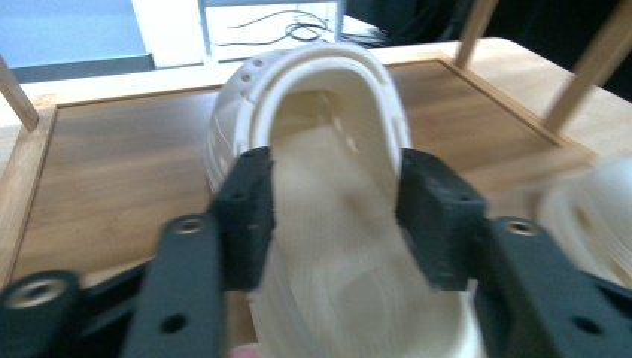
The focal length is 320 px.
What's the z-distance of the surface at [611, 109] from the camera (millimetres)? 370
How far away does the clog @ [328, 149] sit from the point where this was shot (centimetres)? 25.3
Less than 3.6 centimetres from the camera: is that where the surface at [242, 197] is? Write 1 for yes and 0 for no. 0
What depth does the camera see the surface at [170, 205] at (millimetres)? 220
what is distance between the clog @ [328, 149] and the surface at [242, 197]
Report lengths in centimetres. 17.5
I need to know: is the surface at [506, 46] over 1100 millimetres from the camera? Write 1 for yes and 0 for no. 0
